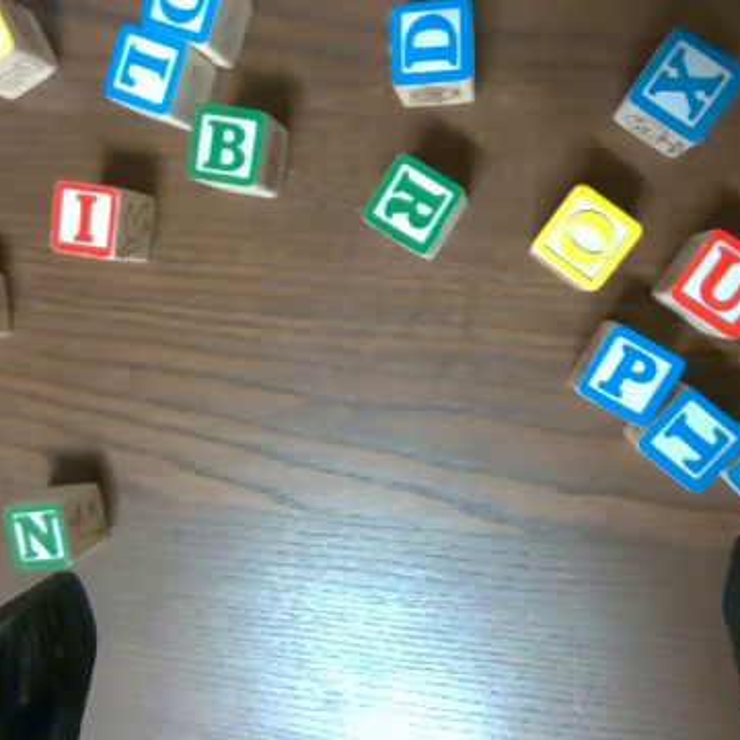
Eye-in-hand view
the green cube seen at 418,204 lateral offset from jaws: right: 11 mm
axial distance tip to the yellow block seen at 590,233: 173 mm
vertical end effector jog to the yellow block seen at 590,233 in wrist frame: up: 14 mm
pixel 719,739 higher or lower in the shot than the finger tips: lower
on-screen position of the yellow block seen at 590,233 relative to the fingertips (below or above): above
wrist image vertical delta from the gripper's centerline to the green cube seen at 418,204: up: 22 mm
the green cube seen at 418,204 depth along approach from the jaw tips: 186 mm
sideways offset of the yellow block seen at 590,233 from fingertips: right: 74 mm
